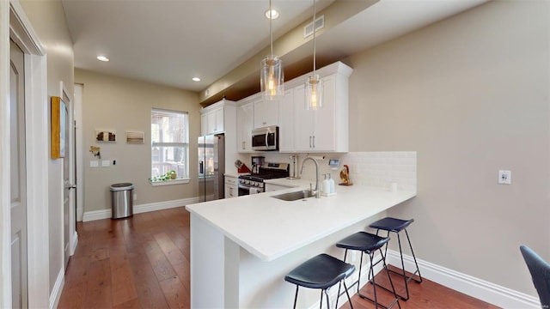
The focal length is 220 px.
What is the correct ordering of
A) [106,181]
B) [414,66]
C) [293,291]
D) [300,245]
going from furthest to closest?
[106,181] → [414,66] → [293,291] → [300,245]

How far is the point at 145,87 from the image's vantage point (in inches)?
185

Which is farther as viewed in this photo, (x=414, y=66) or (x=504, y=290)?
(x=414, y=66)

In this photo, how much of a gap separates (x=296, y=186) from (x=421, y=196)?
1372mm

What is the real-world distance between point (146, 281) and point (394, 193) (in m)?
2.70

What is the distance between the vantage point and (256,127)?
3.95 metres

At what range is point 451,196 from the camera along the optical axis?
211 centimetres

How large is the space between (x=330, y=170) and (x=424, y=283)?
158 centimetres

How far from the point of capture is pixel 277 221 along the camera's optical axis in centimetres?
135

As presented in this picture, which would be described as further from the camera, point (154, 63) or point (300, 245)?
point (154, 63)

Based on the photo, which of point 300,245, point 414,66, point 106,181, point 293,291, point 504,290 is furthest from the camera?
point 106,181

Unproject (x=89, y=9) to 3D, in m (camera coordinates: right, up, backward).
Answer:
(-2.01, 1.58, -2.34)

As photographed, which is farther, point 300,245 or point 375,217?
point 375,217

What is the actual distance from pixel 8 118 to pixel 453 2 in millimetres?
3125

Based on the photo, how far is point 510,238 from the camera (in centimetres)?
180

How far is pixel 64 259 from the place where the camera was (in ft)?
7.63

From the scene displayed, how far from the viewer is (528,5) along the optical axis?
5.57 ft

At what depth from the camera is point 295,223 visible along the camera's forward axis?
4.28 feet

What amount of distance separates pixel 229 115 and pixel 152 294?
126 inches

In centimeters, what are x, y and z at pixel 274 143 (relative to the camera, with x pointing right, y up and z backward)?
(-1, 17, -351)

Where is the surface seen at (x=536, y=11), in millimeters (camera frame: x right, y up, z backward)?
(2022, 1105, -1667)

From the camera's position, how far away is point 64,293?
79.2 inches

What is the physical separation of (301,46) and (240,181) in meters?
2.39
